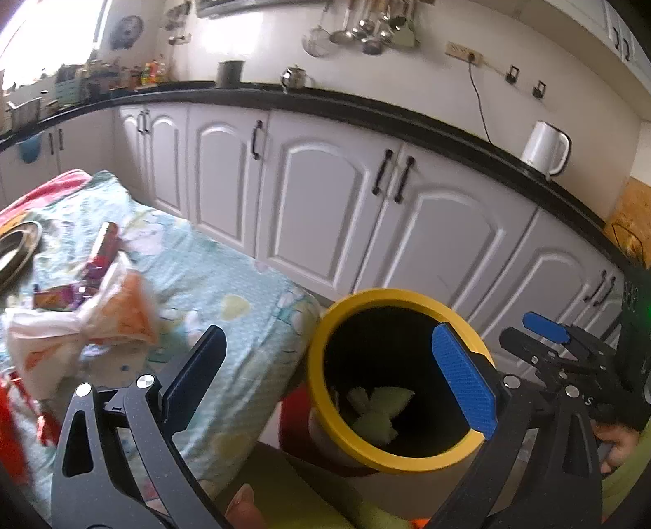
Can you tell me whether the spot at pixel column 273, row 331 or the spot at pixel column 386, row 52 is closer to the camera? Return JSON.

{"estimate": "spot at pixel column 273, row 331"}

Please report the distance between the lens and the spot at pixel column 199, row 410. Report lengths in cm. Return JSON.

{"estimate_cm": 15.0}

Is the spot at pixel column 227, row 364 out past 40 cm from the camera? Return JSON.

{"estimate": false}

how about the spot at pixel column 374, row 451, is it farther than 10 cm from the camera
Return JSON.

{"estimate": true}

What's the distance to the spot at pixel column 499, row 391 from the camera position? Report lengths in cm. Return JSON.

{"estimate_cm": 6.1}

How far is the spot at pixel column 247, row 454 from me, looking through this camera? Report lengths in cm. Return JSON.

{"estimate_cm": 15.5}

